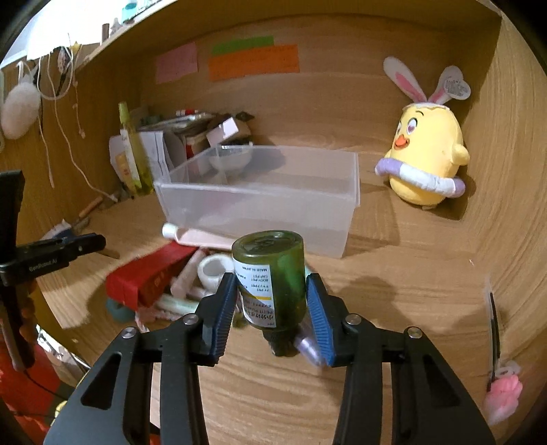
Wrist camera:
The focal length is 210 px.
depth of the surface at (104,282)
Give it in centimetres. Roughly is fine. Approximately 22cm.
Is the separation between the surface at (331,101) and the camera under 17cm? No.
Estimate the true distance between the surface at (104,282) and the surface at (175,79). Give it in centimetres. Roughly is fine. Approximately 50cm.
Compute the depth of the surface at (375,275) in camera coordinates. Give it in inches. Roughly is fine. Approximately 8in.
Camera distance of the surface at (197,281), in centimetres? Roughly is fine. Approximately 20cm.
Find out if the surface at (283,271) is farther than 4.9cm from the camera Yes.
